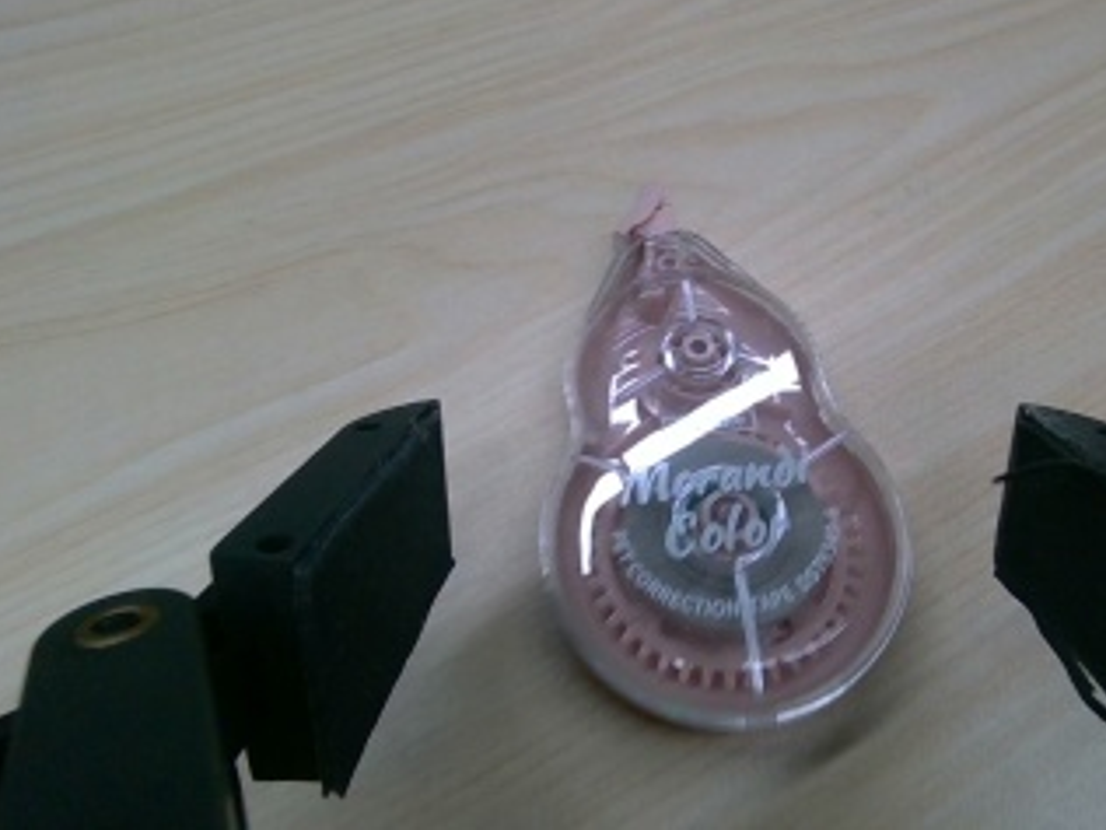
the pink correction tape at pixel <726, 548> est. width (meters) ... 0.051
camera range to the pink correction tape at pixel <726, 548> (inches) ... 4.0
